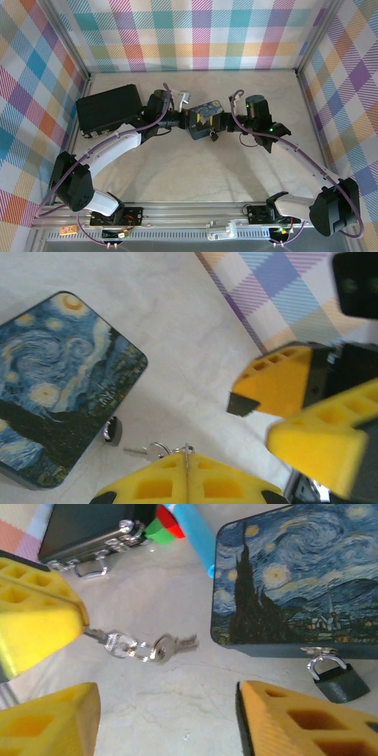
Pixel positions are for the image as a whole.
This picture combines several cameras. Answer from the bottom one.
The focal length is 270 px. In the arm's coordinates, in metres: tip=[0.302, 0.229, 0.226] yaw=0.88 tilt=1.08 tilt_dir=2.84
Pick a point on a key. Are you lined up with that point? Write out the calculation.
Key: at (118, 643)
Spot straight below the gripper: (307, 722)
Offset right in the picture ≈ -0.040 m
Offset up in the picture ≈ 0.029 m
Picture right, in the arm's axes = (cos(yaw), sin(yaw)) = (cos(0.88), sin(0.88)) = (0.637, 0.771)
Picture up, in the arm's axes = (-sin(yaw), cos(yaw)) = (-0.771, 0.637)
Move = offset right × picture right + offset up × picture up = -0.040 × (0.637, 0.771) + 0.029 × (-0.771, 0.637) = (-0.048, -0.012) m
Goal = tip + move = (0.302, 0.229) + (-0.048, -0.012) = (0.254, 0.217) m
Length of the move = √((-0.048)² + (-0.012)²) = 0.049 m
Lined up (within 0.02 m)? 0.049 ≥ 0.02, so no
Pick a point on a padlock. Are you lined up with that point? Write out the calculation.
Padlock: at (337, 683)
Spot straight below the gripper: (307, 722)
Offset right in the picture ≈ 0.035 m
Offset up in the picture ≈ 0.026 m
Picture right, in the arm's axes = (cos(yaw), sin(yaw)) = (cos(0.88), sin(0.88)) = (0.637, 0.771)
Picture up, in the arm's axes = (-sin(yaw), cos(yaw)) = (-0.771, 0.637)
Move = offset right × picture right + offset up × picture up = 0.035 × (0.637, 0.771) + 0.026 × (-0.771, 0.637) = (0.002, 0.044) m
Goal = tip + move = (0.302, 0.229) + (0.002, 0.044) = (0.304, 0.273) m
Length of the move = √(0.002² + 0.044²) = 0.044 m
Lined up (within 0.02 m)? 0.044 ≥ 0.02, so no
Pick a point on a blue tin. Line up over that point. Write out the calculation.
Blue tin: at (308, 585)
Spot straight below the gripper: (307, 722)
Offset right in the picture ≈ 0.038 m
Offset up in the picture ≈ 0.092 m
Picture right, in the arm's axes = (cos(yaw), sin(yaw)) = (cos(0.88), sin(0.88)) = (0.637, 0.771)
Picture up, in the arm's axes = (-sin(yaw), cos(yaw)) = (-0.771, 0.637)
Move = offset right × picture right + offset up × picture up = 0.038 × (0.637, 0.771) + 0.092 × (-0.771, 0.637) = (-0.047, 0.088) m
Goal = tip + move = (0.302, 0.229) + (-0.047, 0.088) = (0.255, 0.317) m
Length of the move = √((-0.047)² + 0.088²) = 0.100 m
Lined up before the move (within 0.02 m)? 0.100 ≥ 0.02, so no
